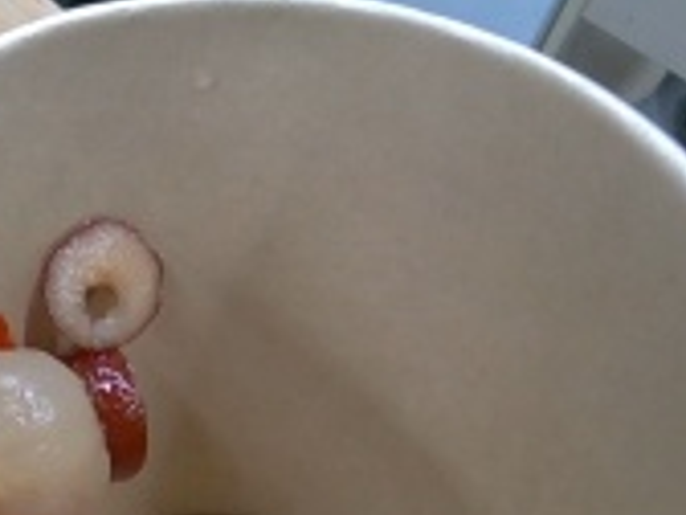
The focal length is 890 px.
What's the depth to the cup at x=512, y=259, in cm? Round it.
Estimated at 10 cm.
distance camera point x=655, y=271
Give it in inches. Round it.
Approximately 4 in.
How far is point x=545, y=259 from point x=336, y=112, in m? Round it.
Approximately 0.03 m.
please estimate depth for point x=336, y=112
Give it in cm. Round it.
Depth: 11 cm.
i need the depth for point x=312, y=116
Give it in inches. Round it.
4 in from the camera.
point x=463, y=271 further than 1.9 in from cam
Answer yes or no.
Yes
